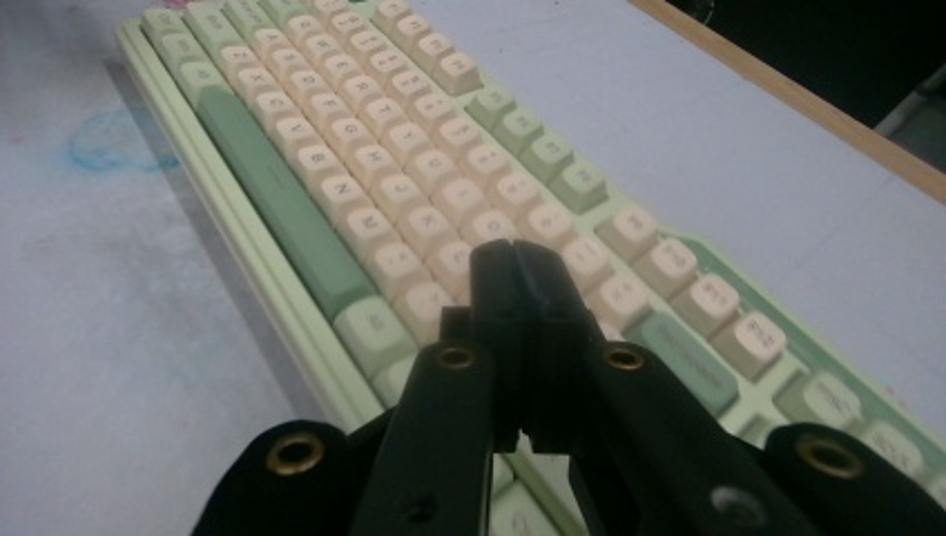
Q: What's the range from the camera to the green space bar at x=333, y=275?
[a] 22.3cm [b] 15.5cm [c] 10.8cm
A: b
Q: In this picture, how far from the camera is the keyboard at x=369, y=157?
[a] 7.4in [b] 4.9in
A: a
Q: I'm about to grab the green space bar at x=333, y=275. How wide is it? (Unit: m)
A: 0.017m
